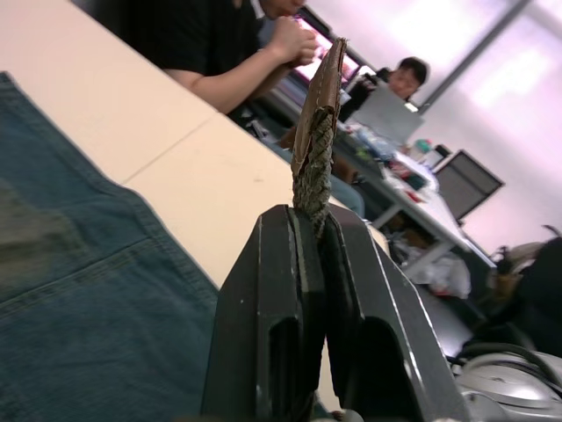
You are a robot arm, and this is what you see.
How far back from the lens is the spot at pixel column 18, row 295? Around 21.0 centimetres.
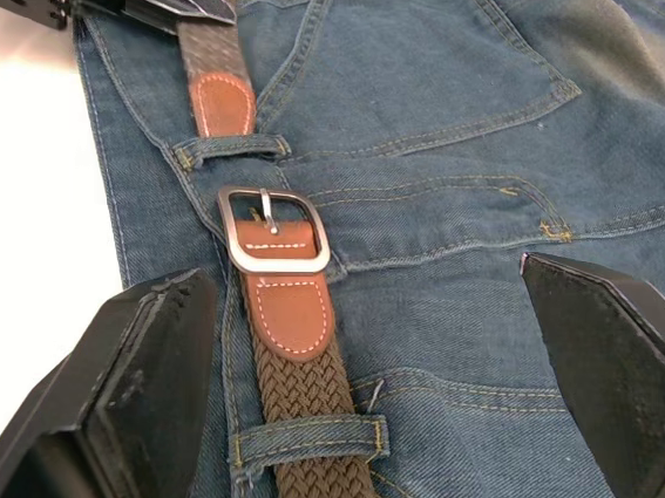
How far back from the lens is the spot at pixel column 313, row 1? Around 27.0 centimetres.
